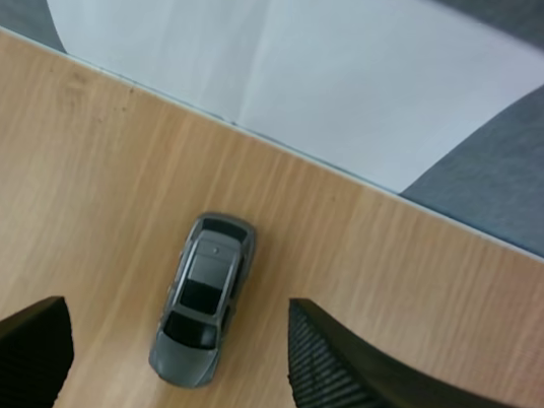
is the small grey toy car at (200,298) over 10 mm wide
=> yes
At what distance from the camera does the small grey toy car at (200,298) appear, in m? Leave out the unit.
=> 0.140
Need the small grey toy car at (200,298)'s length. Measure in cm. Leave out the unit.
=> 6.6
